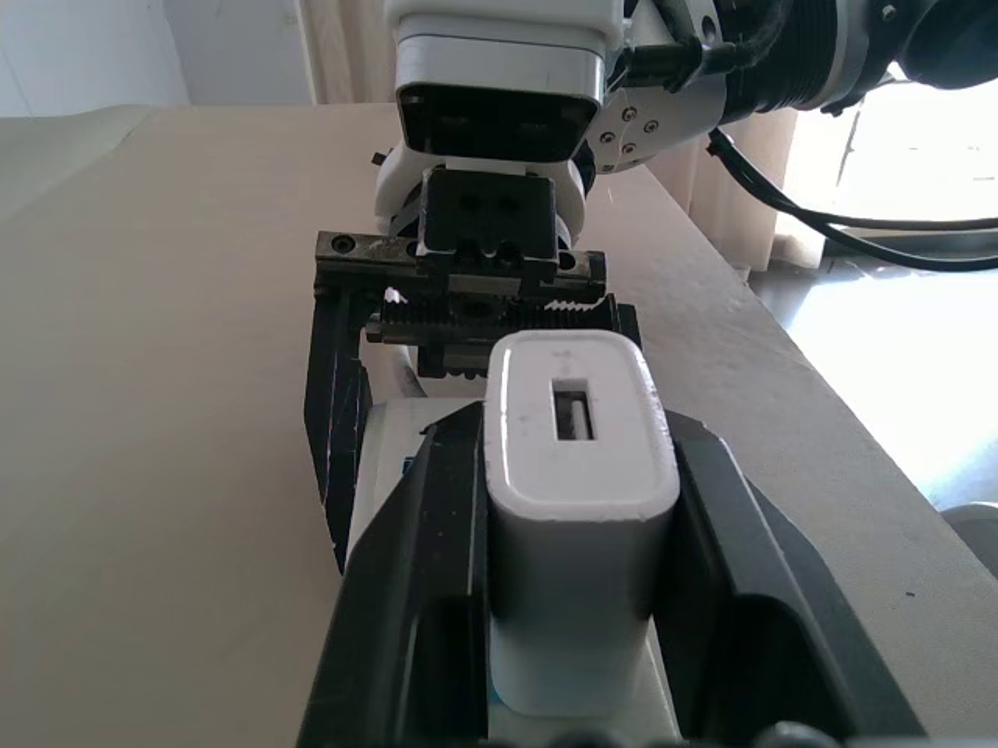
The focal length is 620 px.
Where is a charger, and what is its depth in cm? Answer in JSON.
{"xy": [569, 516], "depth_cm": 6.7}
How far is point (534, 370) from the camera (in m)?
0.088
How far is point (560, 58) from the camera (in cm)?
11.8
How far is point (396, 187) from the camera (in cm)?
17.6
